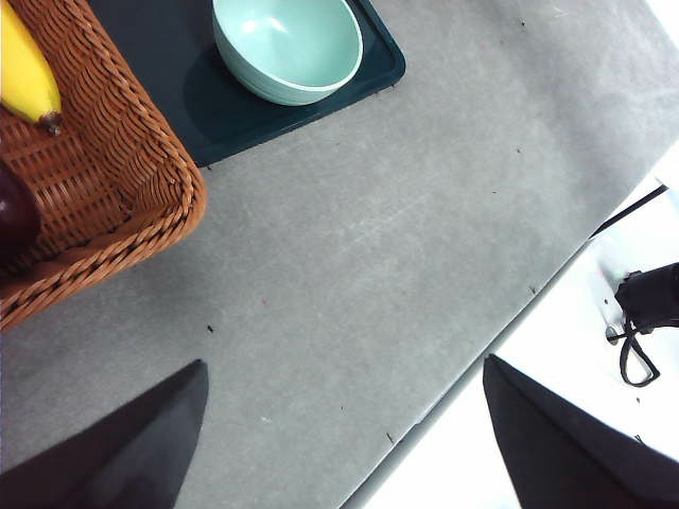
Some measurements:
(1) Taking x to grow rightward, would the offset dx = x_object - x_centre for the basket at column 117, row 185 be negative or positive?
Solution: negative
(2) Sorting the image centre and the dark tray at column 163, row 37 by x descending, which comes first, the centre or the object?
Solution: the centre
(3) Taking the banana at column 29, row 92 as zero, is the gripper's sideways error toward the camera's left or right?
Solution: right
